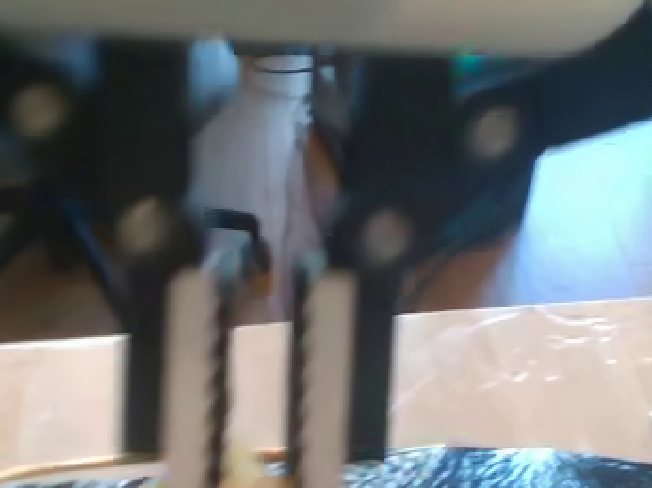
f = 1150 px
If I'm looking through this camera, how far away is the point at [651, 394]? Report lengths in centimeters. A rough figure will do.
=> 72 centimeters
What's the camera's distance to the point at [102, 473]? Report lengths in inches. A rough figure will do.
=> 23 inches
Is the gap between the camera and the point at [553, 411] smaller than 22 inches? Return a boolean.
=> False
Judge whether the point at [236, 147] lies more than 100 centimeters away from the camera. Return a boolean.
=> True
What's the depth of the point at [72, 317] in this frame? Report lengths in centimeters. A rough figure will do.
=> 181 centimeters
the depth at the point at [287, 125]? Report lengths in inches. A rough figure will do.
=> 91 inches
